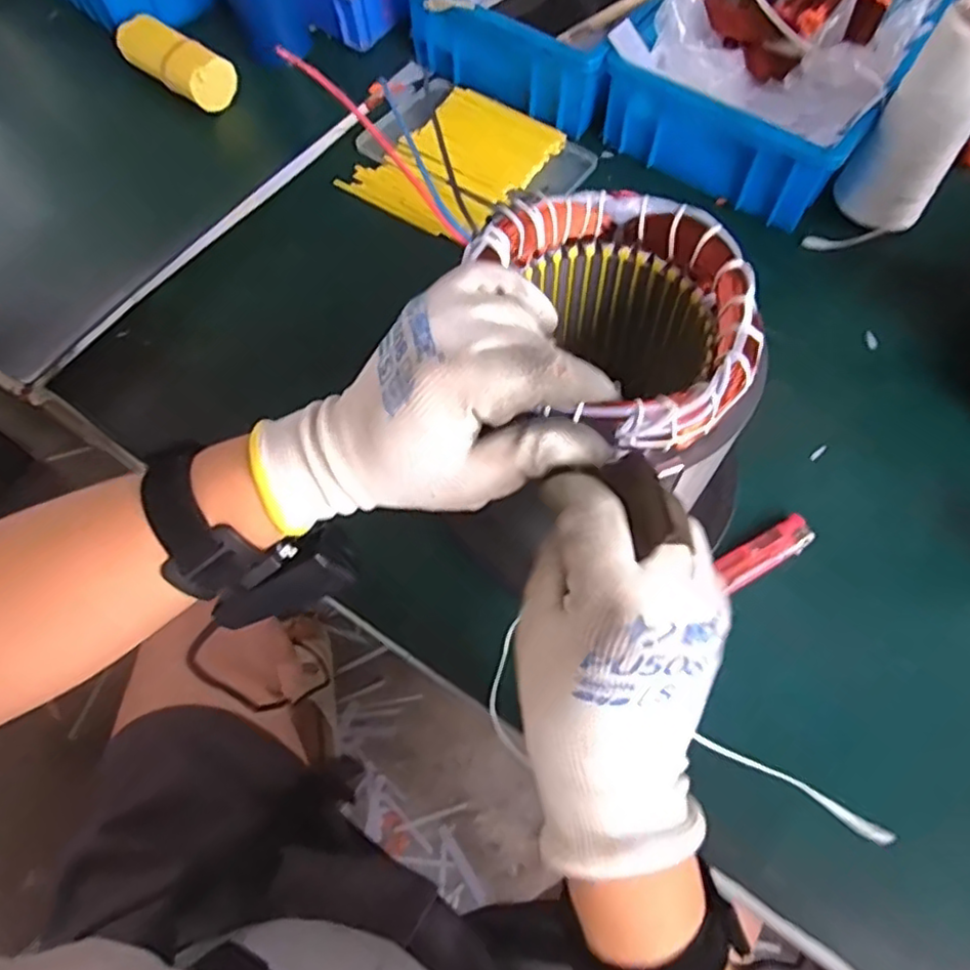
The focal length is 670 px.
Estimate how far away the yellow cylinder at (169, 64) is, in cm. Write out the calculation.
Endpoints: (118, 27), (235, 97)
Actual span ≈ 12.3 cm
Span in pixels = √((235 - 118)² + (97 - 27)²) = 136 px
Depth = focal length · actual span / span in pixels = 670 · 12.3 / 136 = 60.6 cm
